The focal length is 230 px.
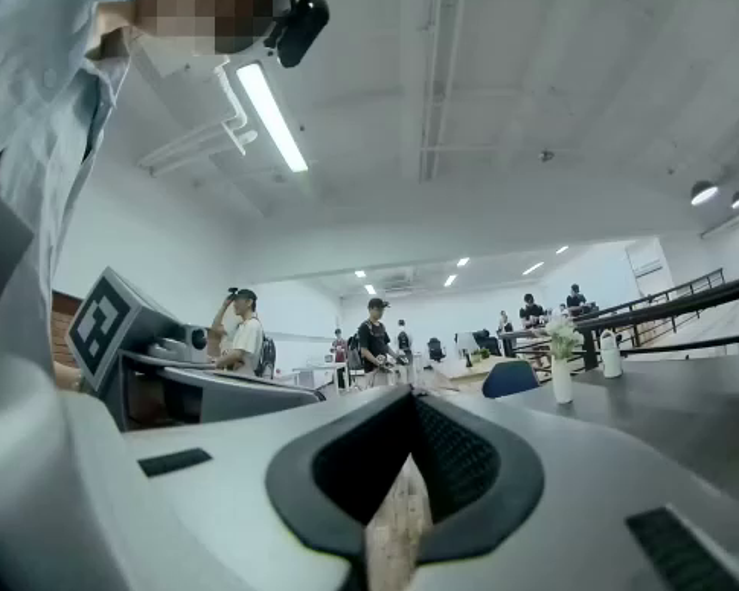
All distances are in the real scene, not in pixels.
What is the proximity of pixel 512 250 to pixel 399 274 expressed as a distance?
2.55 meters

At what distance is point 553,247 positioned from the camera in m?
2.77

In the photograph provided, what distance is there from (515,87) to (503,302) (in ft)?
13.83

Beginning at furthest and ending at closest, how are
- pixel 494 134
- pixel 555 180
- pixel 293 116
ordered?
pixel 555 180 > pixel 494 134 > pixel 293 116

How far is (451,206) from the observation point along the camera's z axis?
9.782ft

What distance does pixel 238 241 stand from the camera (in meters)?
3.36

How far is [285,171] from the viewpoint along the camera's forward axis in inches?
89.16

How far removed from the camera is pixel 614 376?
2.178 feet

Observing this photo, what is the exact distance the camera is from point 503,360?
7.225 feet

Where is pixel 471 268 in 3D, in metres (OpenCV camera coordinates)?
(2.275, -0.580, 4.797)

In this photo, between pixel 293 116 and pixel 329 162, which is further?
pixel 329 162

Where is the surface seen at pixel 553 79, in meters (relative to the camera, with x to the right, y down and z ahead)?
(1.990, -2.449, 1.417)

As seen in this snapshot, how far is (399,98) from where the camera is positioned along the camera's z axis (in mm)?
1913

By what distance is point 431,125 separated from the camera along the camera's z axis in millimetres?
2204

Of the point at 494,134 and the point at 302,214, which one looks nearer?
the point at 494,134

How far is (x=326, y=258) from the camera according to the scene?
10.407 feet

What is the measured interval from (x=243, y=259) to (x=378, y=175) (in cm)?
239.4

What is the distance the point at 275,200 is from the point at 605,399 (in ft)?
13.28

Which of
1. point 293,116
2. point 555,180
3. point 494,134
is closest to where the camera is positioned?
point 293,116

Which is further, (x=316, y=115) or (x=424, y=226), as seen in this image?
(x=424, y=226)

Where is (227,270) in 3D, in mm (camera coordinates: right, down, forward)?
(-2017, -318, 3104)

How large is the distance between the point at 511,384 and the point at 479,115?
2.98m

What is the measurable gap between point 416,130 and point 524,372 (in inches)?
104.60
